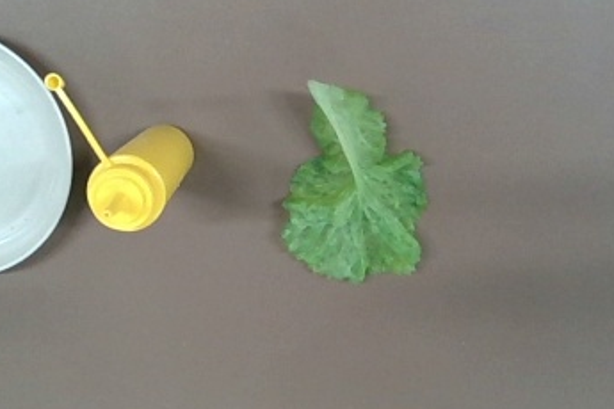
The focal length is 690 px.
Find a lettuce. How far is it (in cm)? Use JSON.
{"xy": [355, 192], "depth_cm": 53.3}
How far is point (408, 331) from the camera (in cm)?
58.0
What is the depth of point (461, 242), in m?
0.562
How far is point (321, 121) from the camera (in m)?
0.536
